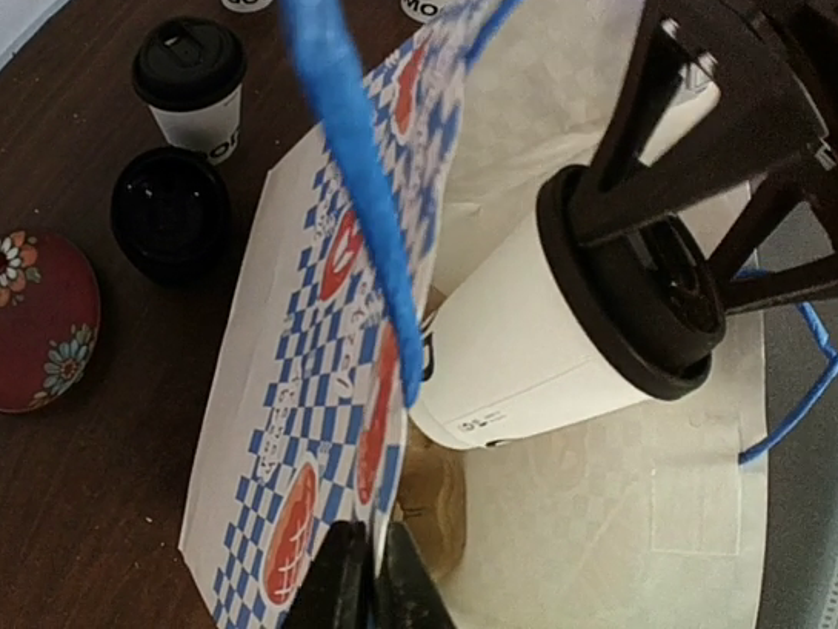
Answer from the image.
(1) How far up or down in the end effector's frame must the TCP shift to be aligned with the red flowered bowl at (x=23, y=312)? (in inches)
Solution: You'd move 3.7 inches down.
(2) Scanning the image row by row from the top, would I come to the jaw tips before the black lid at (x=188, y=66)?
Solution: No.
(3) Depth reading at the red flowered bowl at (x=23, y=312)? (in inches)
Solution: Close to 14.6 inches.
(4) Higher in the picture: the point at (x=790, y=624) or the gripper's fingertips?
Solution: In the picture, the gripper's fingertips appear higher than the point at (x=790, y=624).
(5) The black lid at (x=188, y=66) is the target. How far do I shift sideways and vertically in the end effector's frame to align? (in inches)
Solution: Move 5.2 inches to the left and 3.3 inches up.
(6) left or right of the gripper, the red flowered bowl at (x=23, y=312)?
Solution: Easy: left.
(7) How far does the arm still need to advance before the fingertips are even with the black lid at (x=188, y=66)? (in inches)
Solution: Around 12.0 inches forward.
